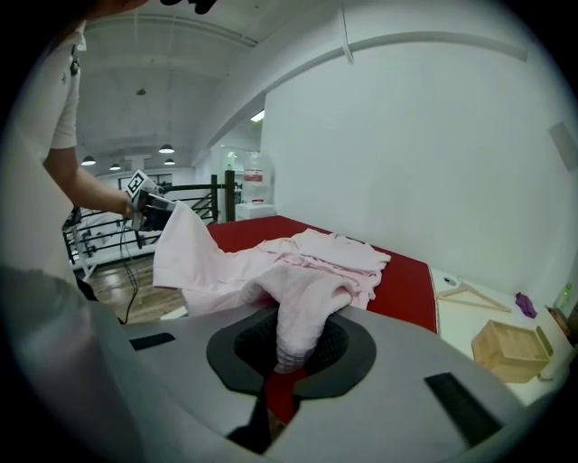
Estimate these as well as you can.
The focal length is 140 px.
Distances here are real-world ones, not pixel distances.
1. Report the point-to-point distance between pixel (321, 138) and pixel (406, 309). Tell me briefly.
Close to 40.3 inches.
2. Tell me: pixel (342, 260) or pixel (268, 187), which is nearer the camera? Tell me briefly.
Pixel (342, 260) is the nearer one.
3. Along the viewing direction, how far away is pixel (379, 219)? Tell me briefly.
Approximately 26.6 inches.
4. What's the depth to pixel (334, 143)? Tell me briefly.
That's 30.5 inches.
